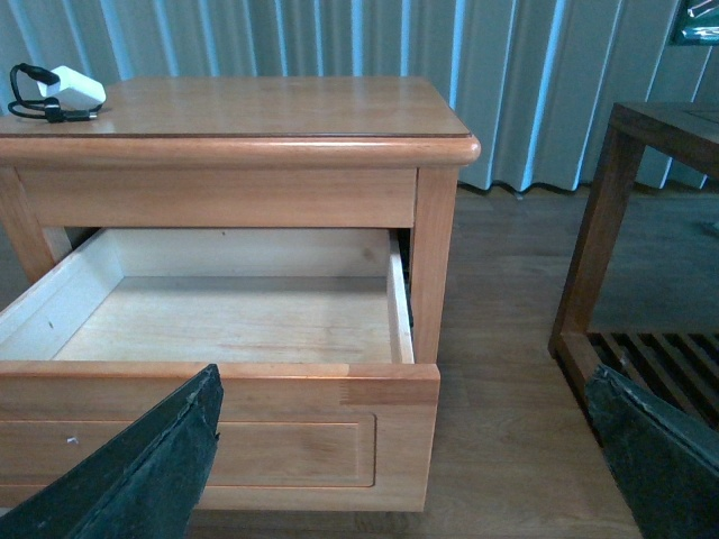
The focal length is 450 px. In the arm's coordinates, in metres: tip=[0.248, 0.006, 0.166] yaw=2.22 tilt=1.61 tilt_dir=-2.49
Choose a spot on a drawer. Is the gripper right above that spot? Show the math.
Drawer: pixel (296, 309)
Spot straight below the gripper: below the picture
Error right in the picture ≈ -0.087 m
Error up in the picture ≈ 0.349 m
Picture right, in the arm's axes = (cos(yaw), sin(yaw)) = (cos(2.22), sin(2.22)) = (-0.605, 0.797)
Picture up, in the arm's axes = (-sin(yaw), cos(yaw)) = (-0.797, -0.605)
Move = error right × picture right + error up × picture up = -0.087 × (-0.605, 0.797) + 0.349 × (-0.797, -0.605) = (-0.226, -0.280) m
Target = tip + move = (0.248, 0.006) + (-0.226, -0.280) = (0.022, -0.274) m
Length of the move = √((-0.226)² + (-0.280)²) = 0.360 m
Lined up (within 0.02 m)? 0.360 ≥ 0.02, so no
